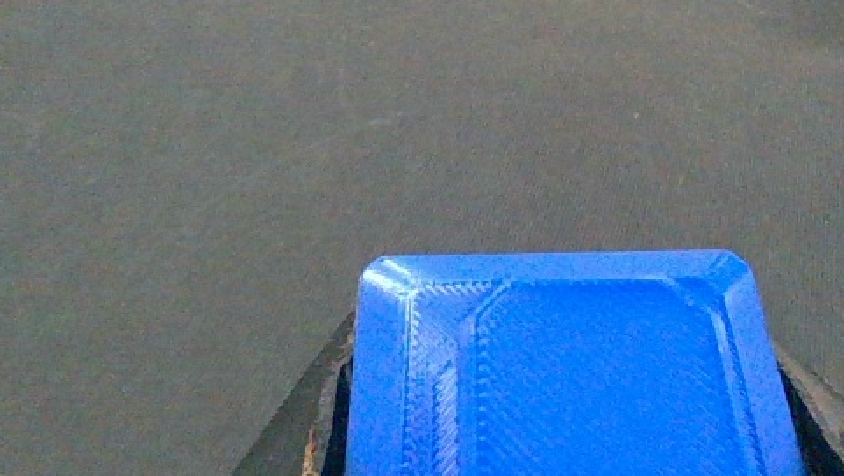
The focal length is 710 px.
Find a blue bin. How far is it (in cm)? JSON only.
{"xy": [565, 413], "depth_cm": 6.6}
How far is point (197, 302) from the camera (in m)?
0.250
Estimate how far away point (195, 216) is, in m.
0.273
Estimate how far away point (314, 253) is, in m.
0.261
